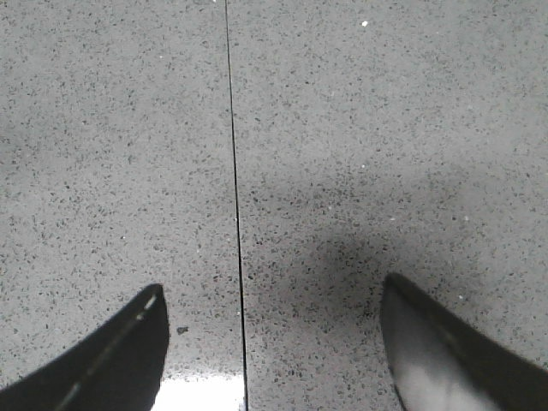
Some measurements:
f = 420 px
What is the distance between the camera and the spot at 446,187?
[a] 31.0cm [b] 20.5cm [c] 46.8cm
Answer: [a]
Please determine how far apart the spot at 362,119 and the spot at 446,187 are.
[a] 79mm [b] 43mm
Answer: [a]
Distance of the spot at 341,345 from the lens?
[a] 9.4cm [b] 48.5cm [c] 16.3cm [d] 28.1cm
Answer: [d]
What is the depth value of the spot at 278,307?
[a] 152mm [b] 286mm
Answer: [b]
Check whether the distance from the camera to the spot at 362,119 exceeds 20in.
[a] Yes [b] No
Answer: [b]
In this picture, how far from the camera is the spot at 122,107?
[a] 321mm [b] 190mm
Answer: [a]
